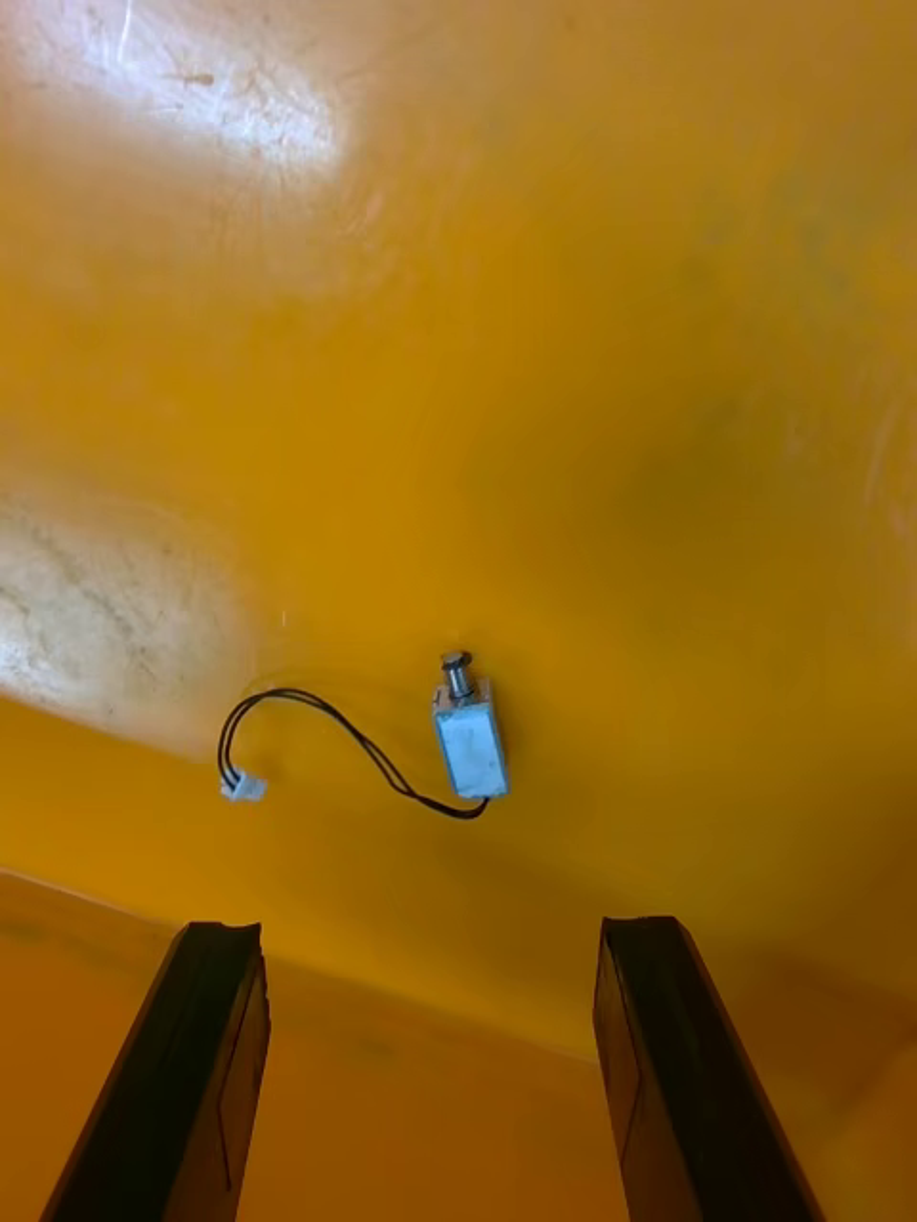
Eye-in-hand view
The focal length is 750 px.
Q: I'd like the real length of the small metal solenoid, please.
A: 1.2in.
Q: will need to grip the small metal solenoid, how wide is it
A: 0.4in.
